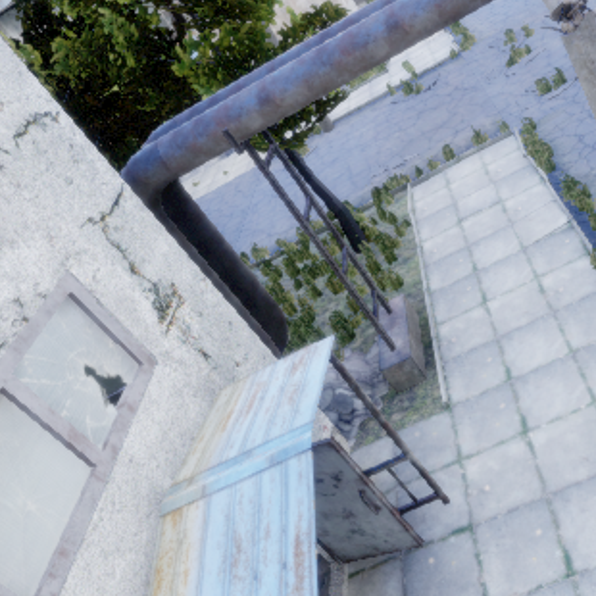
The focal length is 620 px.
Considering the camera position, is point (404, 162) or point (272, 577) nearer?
point (272, 577)

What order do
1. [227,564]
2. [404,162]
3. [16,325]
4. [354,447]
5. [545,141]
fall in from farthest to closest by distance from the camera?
[404,162] → [545,141] → [354,447] → [16,325] → [227,564]

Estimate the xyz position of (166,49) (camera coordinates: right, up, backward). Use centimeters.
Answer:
(-254, 499, -1233)

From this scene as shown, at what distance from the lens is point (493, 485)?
798 centimetres

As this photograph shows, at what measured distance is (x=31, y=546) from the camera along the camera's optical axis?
11726 millimetres

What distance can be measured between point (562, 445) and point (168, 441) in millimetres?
4777

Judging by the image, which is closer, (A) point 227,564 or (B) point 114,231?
(A) point 227,564

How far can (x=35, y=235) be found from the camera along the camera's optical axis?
6231 mm

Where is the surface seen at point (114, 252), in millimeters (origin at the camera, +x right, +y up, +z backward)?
(-1921, 542, -7129)

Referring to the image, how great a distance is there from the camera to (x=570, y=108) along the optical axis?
13.9 metres

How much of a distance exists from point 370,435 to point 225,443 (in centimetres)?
420

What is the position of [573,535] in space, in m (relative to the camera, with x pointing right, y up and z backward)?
(3.13, -2.65, -6.86)

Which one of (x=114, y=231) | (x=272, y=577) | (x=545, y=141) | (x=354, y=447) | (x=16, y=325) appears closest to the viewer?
(x=272, y=577)

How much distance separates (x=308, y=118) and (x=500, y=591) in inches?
354

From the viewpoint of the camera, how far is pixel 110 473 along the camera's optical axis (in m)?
5.84

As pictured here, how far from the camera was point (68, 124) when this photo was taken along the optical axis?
291 inches

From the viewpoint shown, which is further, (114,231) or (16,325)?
(114,231)

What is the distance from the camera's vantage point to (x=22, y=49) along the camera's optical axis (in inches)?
481

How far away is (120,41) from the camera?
1154 cm

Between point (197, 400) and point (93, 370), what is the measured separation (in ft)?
40.6

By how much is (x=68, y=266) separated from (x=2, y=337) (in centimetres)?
115

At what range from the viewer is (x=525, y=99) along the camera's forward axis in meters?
15.7

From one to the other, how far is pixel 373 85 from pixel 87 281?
2131 cm
